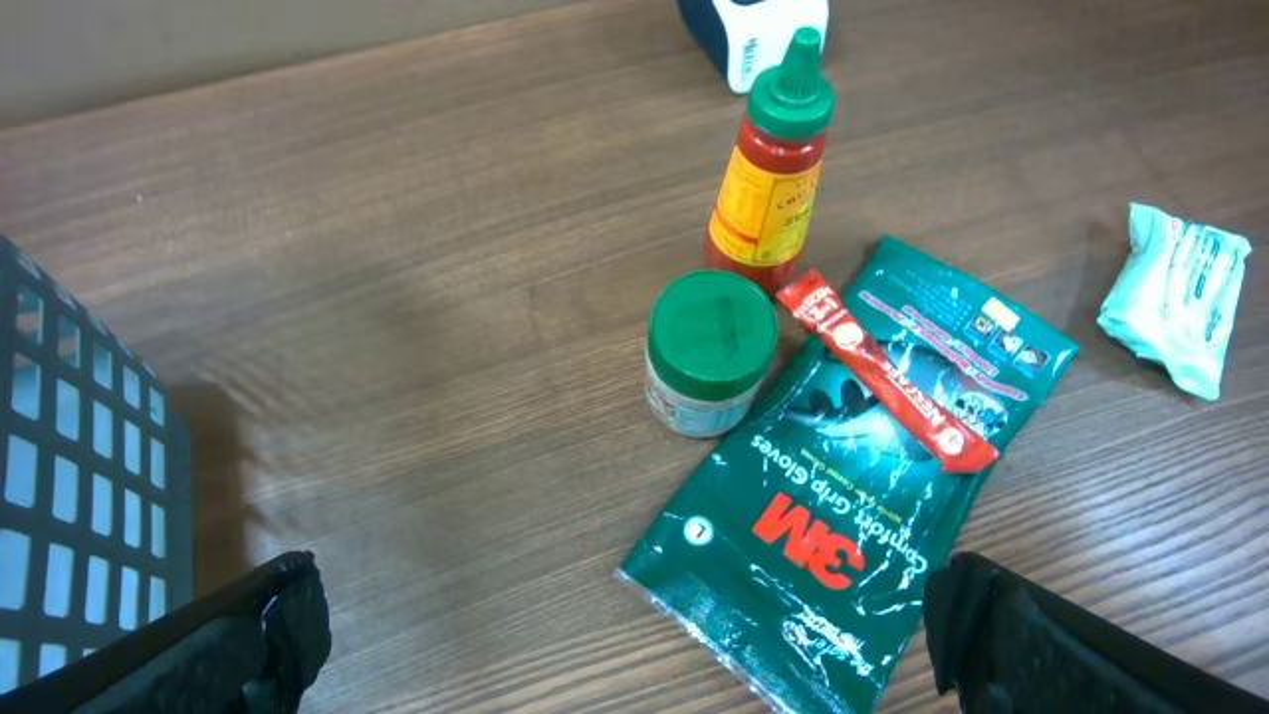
How wide is the green lid located at (710, 334), for grasping purposes?
approximately 6.4 cm

